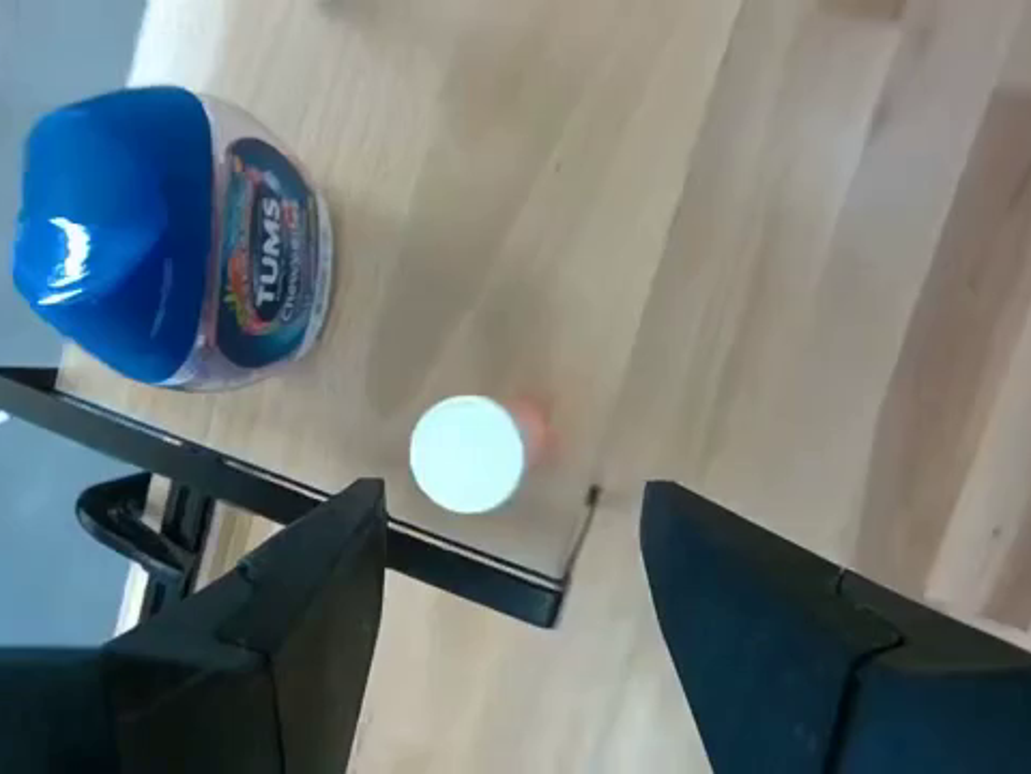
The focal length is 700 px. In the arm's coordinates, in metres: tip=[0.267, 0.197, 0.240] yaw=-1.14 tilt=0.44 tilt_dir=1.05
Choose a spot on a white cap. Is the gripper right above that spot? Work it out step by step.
White cap: at (467, 433)
Going straight down, the gripper lands at: (591, 459)
Error right in the image ~ -0.023 m
Error up in the image ~ 0.010 m
Image right, in the arm's axes = (cos(yaw), sin(yaw)) = (cos(-1.14), sin(-1.14)) = (0.418, -0.909)
Image up, in the arm's axes = (-sin(yaw), cos(yaw)) = (0.909, 0.418)
Move = error right * image right + error up * image up = -0.023 * (0.418, -0.909) + 0.010 * (0.909, 0.418) = (-0.001, 0.025) m
Goal = tip + move = (0.267, 0.197) + (-0.001, 0.025) = (0.266, 0.222) m
Length of the move = sqrt((-0.001)**2 + 0.025**2) = 0.025 m
Lined up (within 0.02 m)? 0.025 >= 0.02, so no
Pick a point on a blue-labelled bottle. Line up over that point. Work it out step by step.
Blue-labelled bottle: at (170, 267)
Going straight down, the gripper lands at: (591, 459)
Error right in the image ~ -0.080 m
Error up in the image ~ 0.047 m
Image right, in the arm's axes = (cos(yaw), sin(yaw)) = (cos(-1.14), sin(-1.14)) = (0.418, -0.909)
Image up, in the arm's axes = (-sin(yaw), cos(yaw)) = (0.909, 0.418)
Move = error right * image right + error up * image up = -0.080 * (0.418, -0.909) + 0.047 * (0.909, 0.418) = (0.009, 0.092) m
Goal = tip + move = (0.267, 0.197) + (0.009, 0.092) = (0.276, 0.289) m
Length of the move = sqrt(0.009**2 + 0.092**2) = 0.092 m
Already lined up (within 0.02 m)? 0.092 >= 0.02, so no
